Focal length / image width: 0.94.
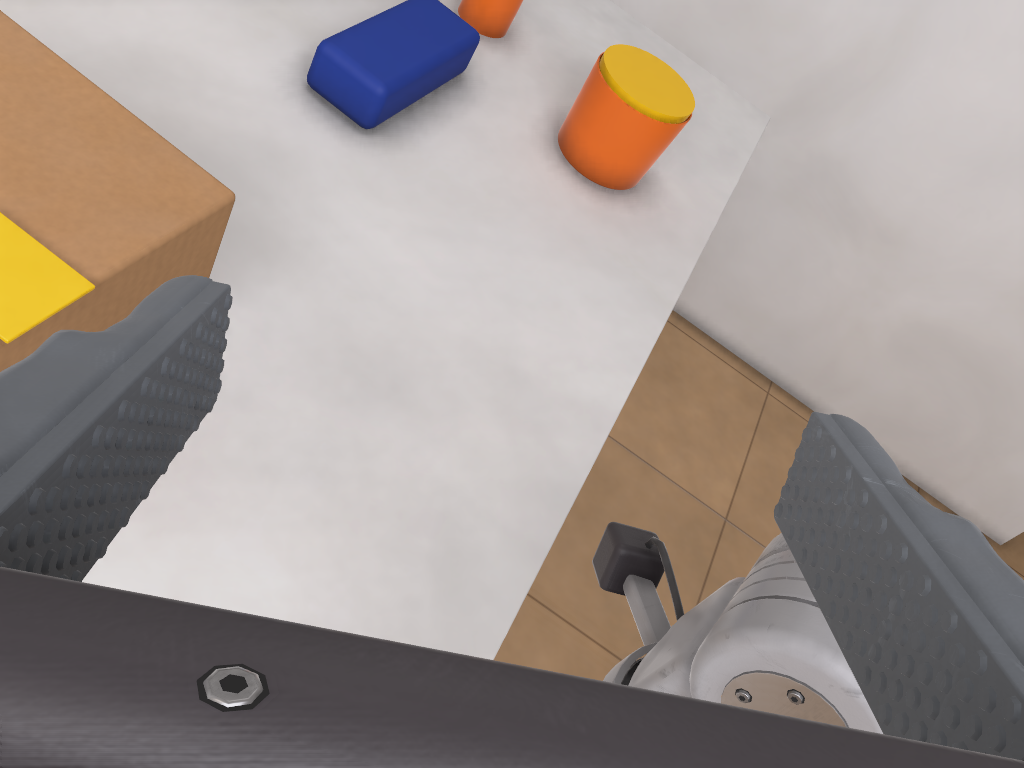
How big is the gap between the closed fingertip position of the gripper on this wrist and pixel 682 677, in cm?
15.8

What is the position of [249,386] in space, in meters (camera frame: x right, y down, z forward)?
(-0.206, 0.002, 0.761)

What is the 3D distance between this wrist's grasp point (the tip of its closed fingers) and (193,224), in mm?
465

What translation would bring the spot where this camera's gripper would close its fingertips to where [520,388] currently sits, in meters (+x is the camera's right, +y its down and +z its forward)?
(0.007, 0.000, 0.708)

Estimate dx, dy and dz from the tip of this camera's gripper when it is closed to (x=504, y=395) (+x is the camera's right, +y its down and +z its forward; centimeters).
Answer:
(-0.7, 0.6, 69.3)

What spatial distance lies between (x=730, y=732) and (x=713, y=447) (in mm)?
2101

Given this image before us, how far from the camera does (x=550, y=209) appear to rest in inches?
42.65

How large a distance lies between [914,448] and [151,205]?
83.47 inches

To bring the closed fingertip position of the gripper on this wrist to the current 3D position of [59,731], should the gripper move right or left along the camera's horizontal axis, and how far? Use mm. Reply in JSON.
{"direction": "left", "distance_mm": 28}

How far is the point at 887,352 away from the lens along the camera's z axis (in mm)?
2204

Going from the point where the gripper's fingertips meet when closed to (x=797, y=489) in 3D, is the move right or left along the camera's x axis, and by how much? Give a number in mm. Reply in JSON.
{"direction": "right", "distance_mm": 54}

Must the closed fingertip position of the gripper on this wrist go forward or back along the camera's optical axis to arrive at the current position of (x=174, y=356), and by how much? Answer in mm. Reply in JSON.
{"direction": "back", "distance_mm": 37}

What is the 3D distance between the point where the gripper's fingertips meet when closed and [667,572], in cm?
21.8

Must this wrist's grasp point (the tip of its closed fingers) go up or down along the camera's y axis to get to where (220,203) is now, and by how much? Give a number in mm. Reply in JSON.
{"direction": "up", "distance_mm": 118}

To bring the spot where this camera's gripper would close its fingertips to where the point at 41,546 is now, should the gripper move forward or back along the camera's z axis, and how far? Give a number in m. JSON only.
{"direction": "back", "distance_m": 0.076}

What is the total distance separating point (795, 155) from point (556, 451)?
4.558ft

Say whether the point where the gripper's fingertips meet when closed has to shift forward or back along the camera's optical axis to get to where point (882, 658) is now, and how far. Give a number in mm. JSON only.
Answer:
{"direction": "back", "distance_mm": 45}

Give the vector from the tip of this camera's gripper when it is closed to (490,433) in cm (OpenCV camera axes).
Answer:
(-1.9, 3.9, 65.9)

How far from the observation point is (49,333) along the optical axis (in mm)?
527

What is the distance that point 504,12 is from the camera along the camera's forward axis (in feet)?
4.02
